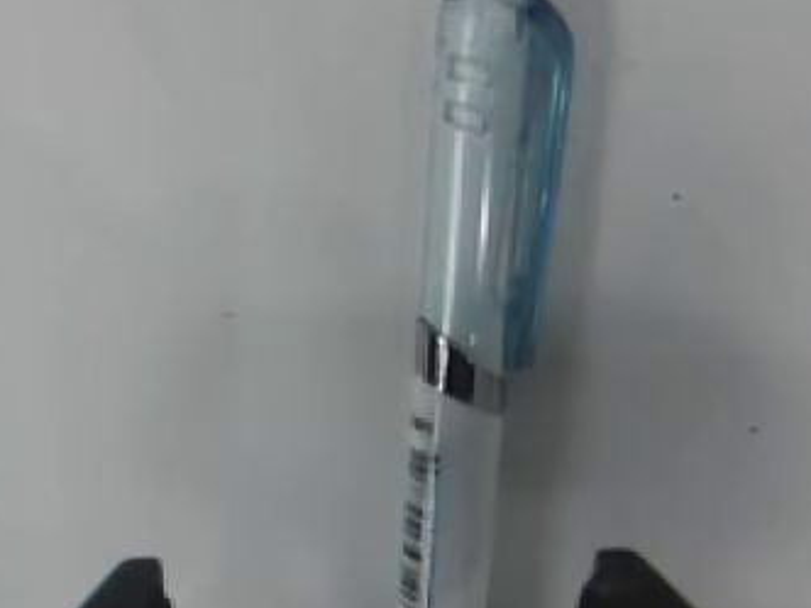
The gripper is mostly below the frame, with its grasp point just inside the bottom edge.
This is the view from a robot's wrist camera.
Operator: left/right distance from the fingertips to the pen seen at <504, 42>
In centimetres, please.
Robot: right: 1.6
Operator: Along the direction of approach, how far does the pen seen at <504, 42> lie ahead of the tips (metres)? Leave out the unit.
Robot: 0.035
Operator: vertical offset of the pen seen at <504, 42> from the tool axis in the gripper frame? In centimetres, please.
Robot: up: 4.8
